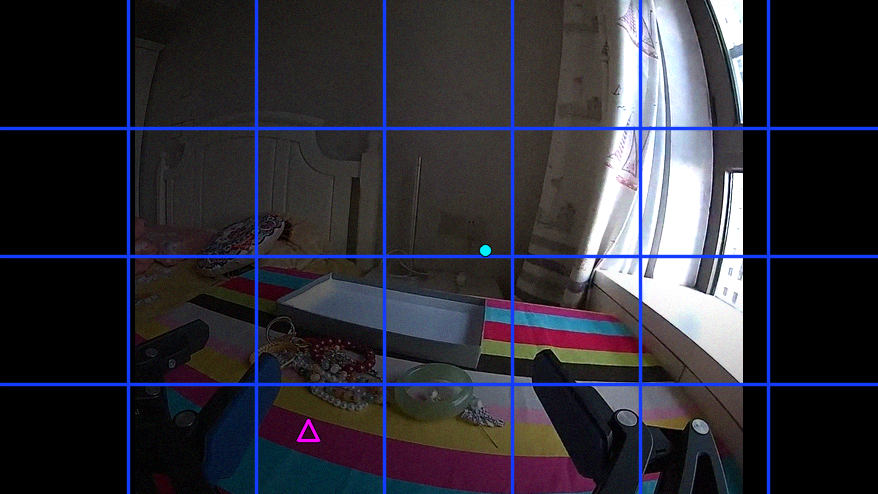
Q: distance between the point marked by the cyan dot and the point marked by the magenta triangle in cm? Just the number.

108.8

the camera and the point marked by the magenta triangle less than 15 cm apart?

No

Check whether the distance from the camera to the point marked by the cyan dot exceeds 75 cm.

Yes

